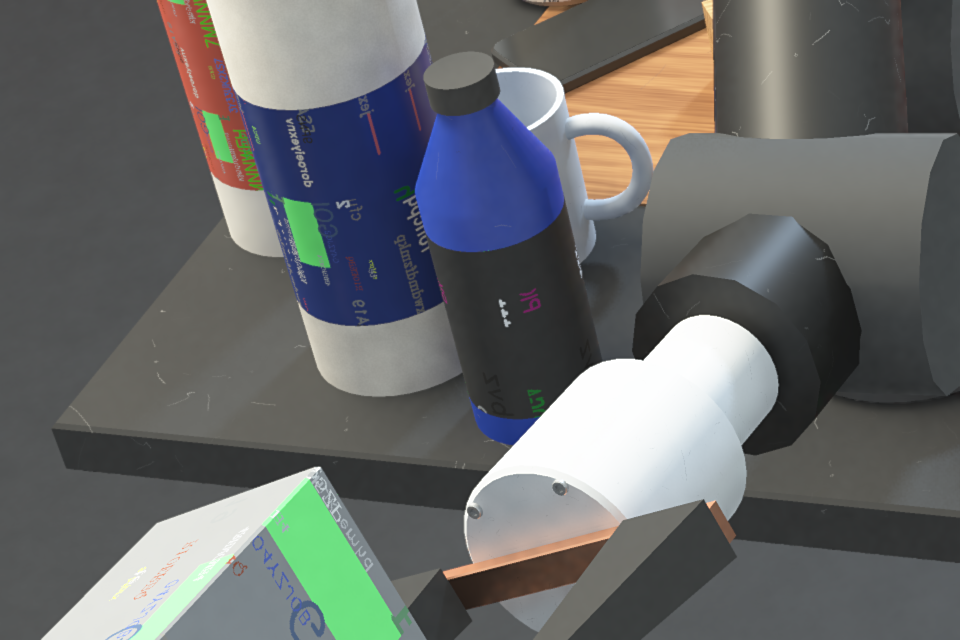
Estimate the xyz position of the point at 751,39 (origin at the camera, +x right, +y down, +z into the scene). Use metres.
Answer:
(0.093, -0.096, 0.967)

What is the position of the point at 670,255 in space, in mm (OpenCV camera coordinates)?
(62, -21, 926)

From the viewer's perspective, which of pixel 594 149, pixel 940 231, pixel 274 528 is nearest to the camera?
pixel 274 528

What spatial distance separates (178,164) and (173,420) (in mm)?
2161

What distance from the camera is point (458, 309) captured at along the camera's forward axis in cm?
121.8

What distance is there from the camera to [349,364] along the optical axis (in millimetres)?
1299

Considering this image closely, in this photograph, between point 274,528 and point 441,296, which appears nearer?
point 274,528

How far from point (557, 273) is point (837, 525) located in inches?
6.25

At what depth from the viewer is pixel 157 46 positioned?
3732 millimetres

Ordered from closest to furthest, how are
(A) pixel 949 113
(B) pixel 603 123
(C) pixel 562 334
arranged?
(A) pixel 949 113
(C) pixel 562 334
(B) pixel 603 123

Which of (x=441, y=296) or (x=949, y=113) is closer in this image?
(x=949, y=113)

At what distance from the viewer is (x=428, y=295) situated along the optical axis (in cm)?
127.7

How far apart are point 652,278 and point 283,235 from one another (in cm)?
37.8

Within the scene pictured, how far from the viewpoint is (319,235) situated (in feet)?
4.123

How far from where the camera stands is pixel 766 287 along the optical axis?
0.882m

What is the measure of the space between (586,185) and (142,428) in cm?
25.7

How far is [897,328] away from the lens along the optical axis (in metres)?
0.902

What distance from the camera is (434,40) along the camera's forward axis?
5.170 feet

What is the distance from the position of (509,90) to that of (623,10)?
0.627 feet

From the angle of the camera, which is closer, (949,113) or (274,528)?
(274,528)

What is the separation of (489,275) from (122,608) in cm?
51.3

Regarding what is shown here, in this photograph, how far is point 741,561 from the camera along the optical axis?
2618 mm

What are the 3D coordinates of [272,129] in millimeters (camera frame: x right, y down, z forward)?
(-90, -83, 1231)
